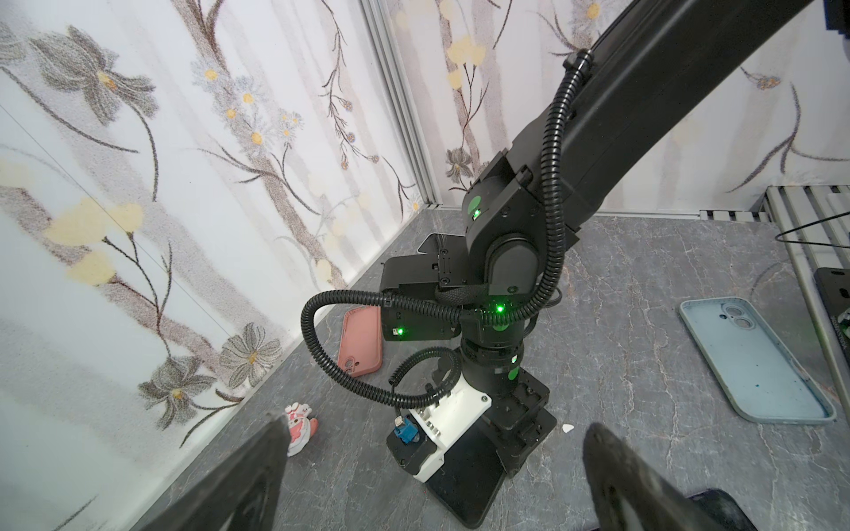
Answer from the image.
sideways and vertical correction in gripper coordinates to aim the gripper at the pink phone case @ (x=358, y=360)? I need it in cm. left: 12.3 / down: 27.3
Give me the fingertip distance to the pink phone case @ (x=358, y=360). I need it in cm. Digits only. 43.4
